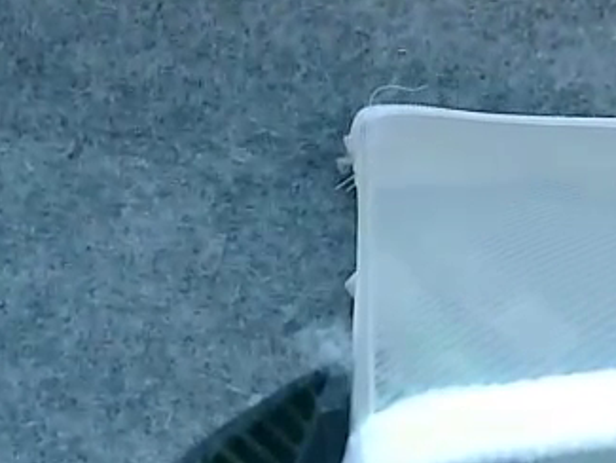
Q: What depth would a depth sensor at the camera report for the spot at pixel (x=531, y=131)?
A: 29.5 centimeters
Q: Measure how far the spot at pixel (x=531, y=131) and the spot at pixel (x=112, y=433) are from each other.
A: 17.8 centimeters
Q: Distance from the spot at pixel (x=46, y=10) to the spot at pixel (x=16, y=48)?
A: 1.8 centimeters
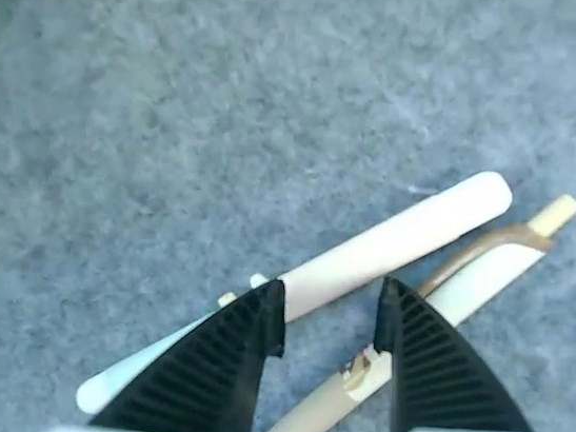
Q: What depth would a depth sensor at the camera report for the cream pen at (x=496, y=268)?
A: 11.6 centimeters
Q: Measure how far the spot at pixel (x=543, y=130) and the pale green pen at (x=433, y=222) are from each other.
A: 3.5 centimeters
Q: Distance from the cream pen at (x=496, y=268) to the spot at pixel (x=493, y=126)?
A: 3.5 centimeters
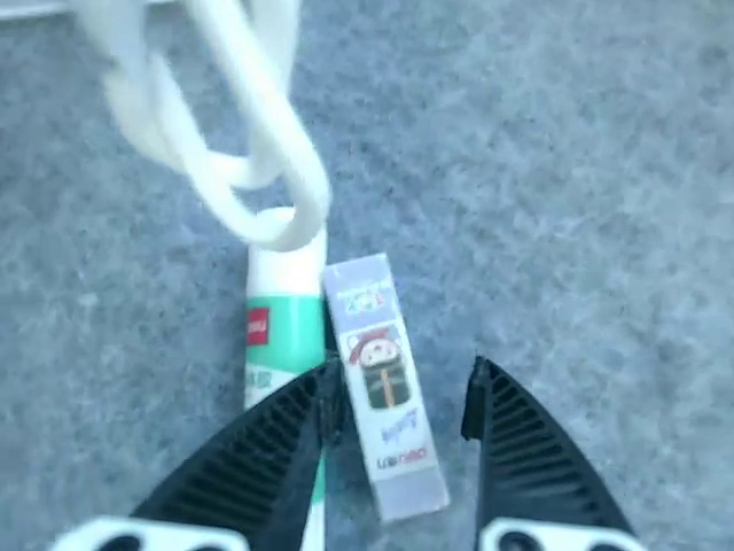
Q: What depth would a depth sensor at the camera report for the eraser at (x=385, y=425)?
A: 12.6 centimeters
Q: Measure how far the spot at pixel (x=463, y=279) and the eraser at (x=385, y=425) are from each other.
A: 4.4 centimeters
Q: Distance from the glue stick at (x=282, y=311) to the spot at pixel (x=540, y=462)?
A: 7.3 centimeters
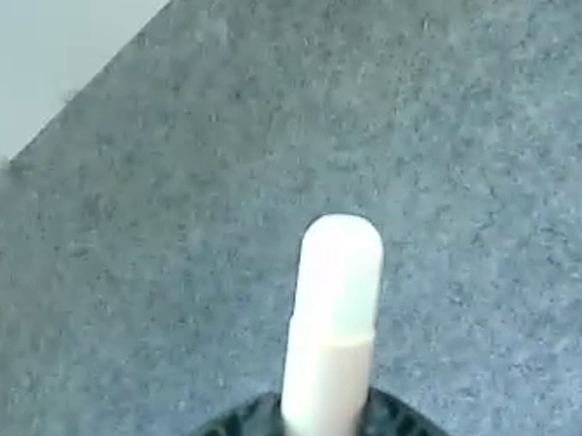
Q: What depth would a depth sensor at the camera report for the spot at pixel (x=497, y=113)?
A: 31.8 centimeters
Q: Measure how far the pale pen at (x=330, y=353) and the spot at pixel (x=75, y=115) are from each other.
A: 37.3 centimeters
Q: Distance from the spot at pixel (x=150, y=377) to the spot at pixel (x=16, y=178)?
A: 15.6 centimeters
